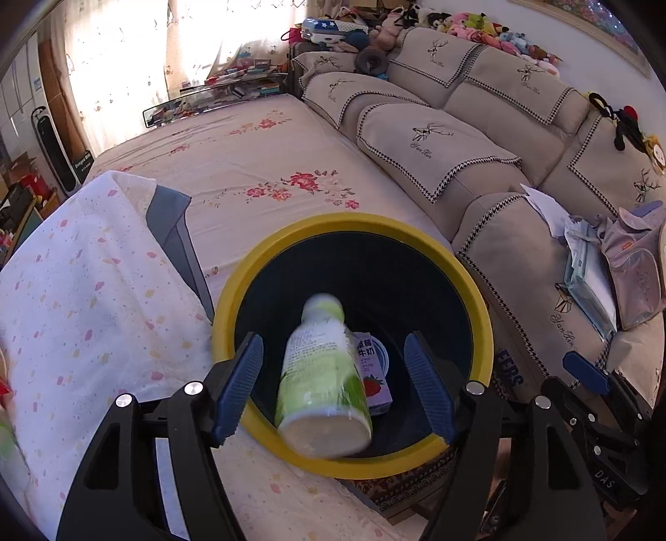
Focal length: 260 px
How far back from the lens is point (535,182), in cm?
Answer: 84.8 centimetres or so.
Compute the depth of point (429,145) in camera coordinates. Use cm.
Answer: 80.6 centimetres from the camera.
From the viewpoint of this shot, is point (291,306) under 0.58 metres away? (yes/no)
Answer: yes
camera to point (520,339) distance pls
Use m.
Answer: It's about 0.628 metres away.
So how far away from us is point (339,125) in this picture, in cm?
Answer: Looks like 124.5 centimetres.
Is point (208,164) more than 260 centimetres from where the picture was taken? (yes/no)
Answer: no
